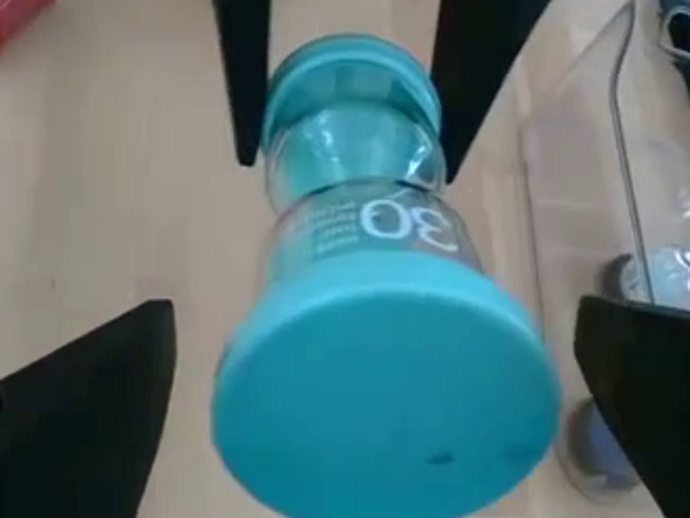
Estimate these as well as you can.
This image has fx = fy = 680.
Q: Measure how much further back the spot at pixel (659, 135) is relative to the spot at pixel (114, 457). I need it in cm. A rough figure will do.
A: 39 cm
Q: Which is farther from the spot the photo was taken from, the spot at pixel (74, 217) or the spot at pixel (505, 462)?
A: The spot at pixel (74, 217)
Q: Am I right that the spot at pixel (232, 457) is closer to the camera than the spot at pixel (320, 131), or not? Return a boolean.
A: True
Q: what is distance of the spot at pixel (648, 335) to the camera
I need it in cm. A rough figure will do.
A: 9 cm
